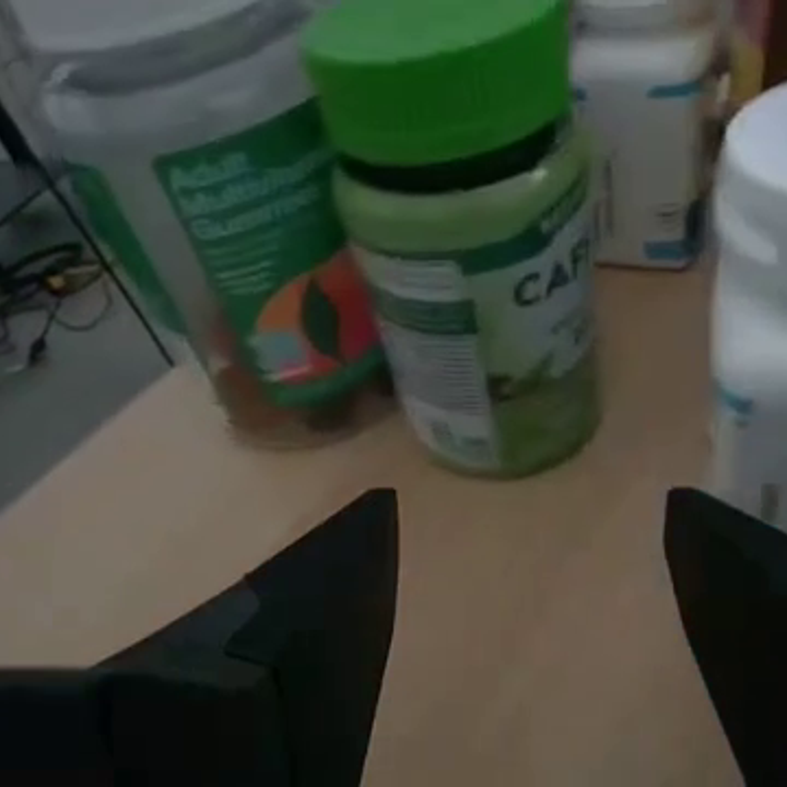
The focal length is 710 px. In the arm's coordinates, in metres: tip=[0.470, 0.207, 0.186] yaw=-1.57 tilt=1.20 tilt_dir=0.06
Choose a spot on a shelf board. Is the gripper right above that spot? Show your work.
Shelf board: pixel (486, 635)
Where the gripper would land: (557, 651)
Error right in the image ≈ -0.014 m
Error up in the image ≈ 0.005 m
Image right, in the arm's axes = (cos(yaw), sin(yaw)) = (cos(-1.57), sin(-1.57)) = (0.001, -1.000)
Image up, in the arm's axes = (-sin(yaw), cos(yaw)) = (1.000, 0.001)
Move = error right × image right + error up × image up = -0.014 × (0.001, -1.000) + 0.005 × (1.000, 0.001) = (0.005, 0.014) m
Target = tip + move = (0.470, 0.207) + (0.005, 0.014) = (0.475, 0.221) m
Length of the move = √(0.005² + 0.014²) = 0.015 m
Lined up (within 0.02 m)? 0.015 < 0.02, so yes
